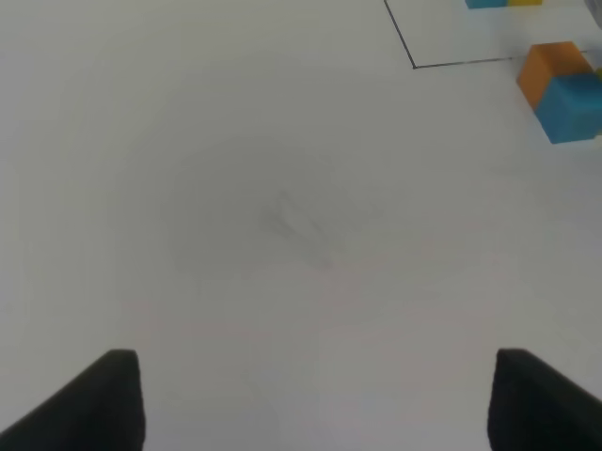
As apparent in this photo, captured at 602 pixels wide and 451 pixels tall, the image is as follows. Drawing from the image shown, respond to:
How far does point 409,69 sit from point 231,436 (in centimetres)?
35.7

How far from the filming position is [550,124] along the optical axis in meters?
0.485

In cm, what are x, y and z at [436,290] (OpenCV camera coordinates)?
(9.6, 4.8, 40.1)

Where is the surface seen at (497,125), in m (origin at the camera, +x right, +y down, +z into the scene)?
(0.169, -0.083, 0.495)

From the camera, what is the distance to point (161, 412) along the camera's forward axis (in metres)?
0.346

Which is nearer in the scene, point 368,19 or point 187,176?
point 187,176

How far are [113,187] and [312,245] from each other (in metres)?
0.161

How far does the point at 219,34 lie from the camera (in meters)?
0.548

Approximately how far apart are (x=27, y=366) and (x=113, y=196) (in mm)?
137

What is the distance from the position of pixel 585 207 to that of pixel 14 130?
45.8cm

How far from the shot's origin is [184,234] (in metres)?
0.419

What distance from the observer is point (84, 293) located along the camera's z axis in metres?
0.390

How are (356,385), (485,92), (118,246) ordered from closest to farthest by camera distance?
(356,385) < (118,246) < (485,92)

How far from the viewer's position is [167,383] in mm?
357

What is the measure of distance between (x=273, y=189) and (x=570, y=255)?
0.739 ft

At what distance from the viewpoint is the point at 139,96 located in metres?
0.497

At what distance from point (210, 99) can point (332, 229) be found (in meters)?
0.169

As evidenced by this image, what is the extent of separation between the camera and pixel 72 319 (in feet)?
1.242

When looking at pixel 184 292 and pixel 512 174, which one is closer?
pixel 184 292

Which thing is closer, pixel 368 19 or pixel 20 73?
pixel 20 73

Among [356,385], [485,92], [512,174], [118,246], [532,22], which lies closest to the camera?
[356,385]

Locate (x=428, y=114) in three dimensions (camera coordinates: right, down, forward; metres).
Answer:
(0.112, -0.094, 0.499)

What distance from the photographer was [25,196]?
0.433 metres
